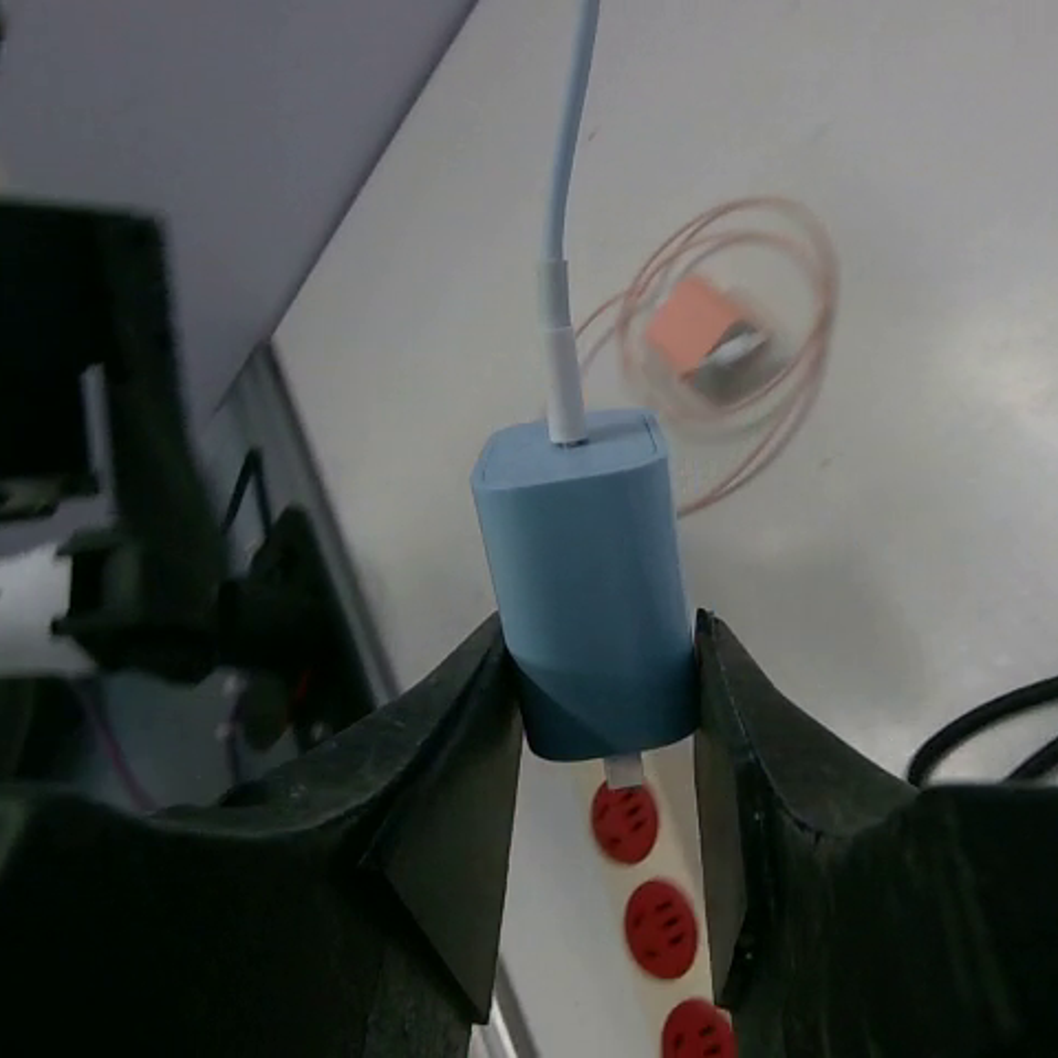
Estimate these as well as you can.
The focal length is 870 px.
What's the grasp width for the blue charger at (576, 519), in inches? 1.0 in
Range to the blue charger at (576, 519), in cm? 11.4 cm
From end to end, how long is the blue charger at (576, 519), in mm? 44 mm
